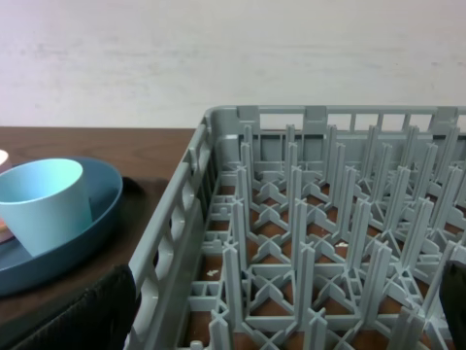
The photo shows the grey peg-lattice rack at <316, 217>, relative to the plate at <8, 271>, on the right.
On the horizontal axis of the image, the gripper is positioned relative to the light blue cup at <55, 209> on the right.
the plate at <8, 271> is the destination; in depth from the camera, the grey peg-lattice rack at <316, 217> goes closer
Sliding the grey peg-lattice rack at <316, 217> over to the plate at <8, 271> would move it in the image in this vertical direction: down.
